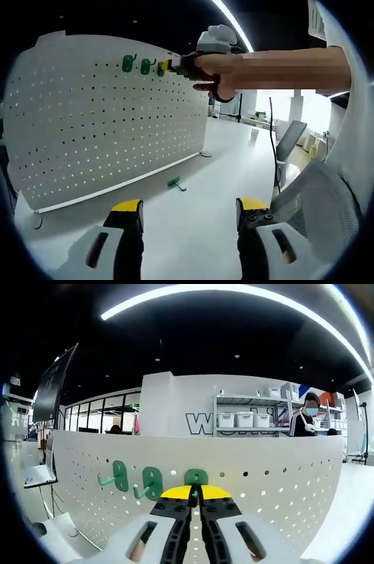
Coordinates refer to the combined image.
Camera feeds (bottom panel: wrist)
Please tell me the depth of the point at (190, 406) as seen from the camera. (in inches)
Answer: The camera is 104.6 inches from the point at (190, 406).
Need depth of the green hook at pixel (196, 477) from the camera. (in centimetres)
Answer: Maybe 12.0 centimetres.
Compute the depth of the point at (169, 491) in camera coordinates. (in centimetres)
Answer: Its depth is about 8.8 centimetres.
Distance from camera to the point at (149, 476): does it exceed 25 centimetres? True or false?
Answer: false
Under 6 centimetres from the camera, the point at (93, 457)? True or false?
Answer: false
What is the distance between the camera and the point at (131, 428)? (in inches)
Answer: The depth is 131.3 inches.
